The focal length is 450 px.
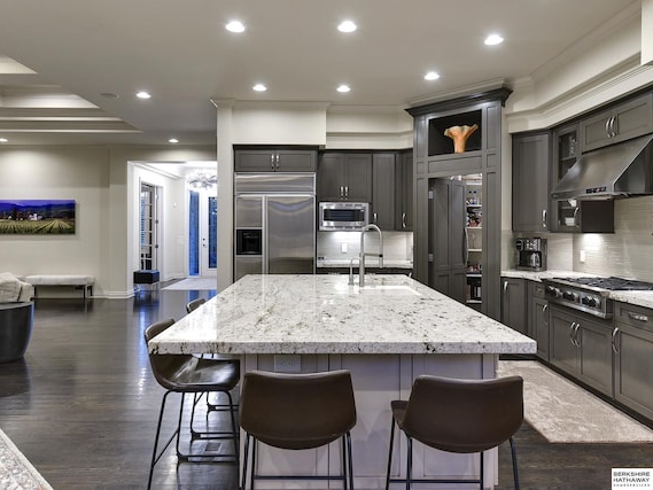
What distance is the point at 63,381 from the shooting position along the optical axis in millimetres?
4007

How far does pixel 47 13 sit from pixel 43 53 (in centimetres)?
93

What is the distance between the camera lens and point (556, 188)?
4333 millimetres

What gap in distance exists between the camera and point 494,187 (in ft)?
16.1

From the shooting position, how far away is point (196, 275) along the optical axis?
1251 cm

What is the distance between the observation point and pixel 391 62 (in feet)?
14.2

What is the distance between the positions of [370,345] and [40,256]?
8.98 meters

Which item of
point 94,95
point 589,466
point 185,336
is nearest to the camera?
point 185,336

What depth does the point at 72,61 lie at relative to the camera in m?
4.36

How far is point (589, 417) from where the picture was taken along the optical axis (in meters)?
3.25

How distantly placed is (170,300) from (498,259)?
6.29m

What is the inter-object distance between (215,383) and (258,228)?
347cm

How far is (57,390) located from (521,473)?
11.7 ft

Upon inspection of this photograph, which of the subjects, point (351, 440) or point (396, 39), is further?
point (396, 39)

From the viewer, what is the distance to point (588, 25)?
11.7 ft

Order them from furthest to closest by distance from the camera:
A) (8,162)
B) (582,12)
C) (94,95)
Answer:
(8,162) → (94,95) → (582,12)

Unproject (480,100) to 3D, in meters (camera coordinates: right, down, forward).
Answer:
(1.72, -1.62, 5.03)

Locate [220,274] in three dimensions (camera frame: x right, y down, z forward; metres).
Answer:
(-1.30, 0.37, 5.53)

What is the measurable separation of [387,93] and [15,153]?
7.45 m

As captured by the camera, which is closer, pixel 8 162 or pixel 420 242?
pixel 420 242

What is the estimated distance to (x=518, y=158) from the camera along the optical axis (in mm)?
5044

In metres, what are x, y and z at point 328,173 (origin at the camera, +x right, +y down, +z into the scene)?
(0.03, -0.98, 6.19)

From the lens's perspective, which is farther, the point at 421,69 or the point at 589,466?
the point at 421,69
